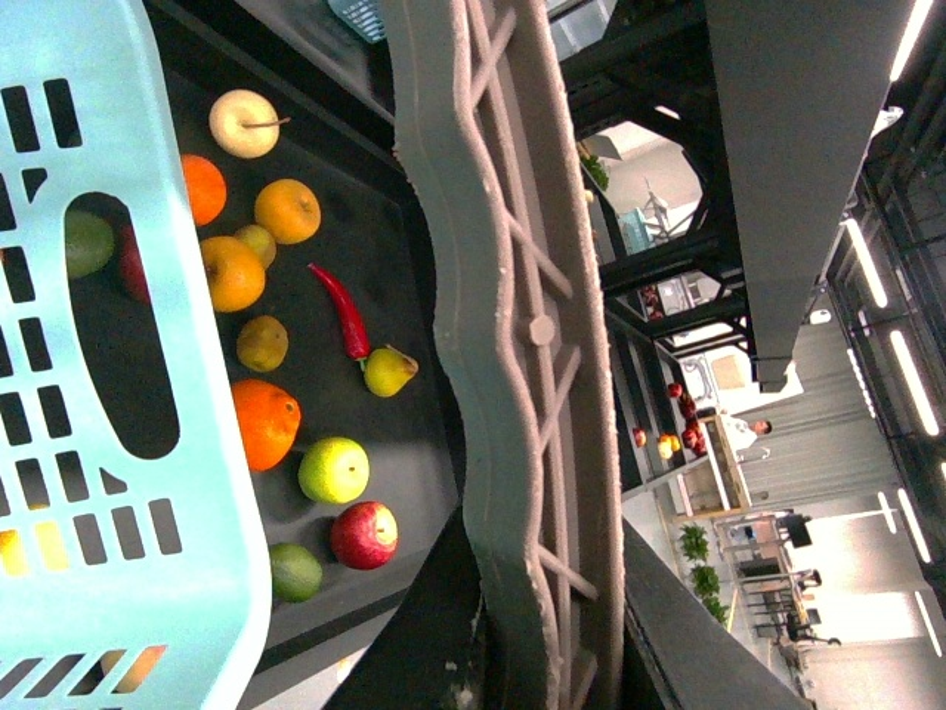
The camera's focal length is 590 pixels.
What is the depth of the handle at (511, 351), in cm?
7.1
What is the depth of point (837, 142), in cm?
44.2
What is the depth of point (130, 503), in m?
0.228
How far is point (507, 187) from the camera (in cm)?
6.9
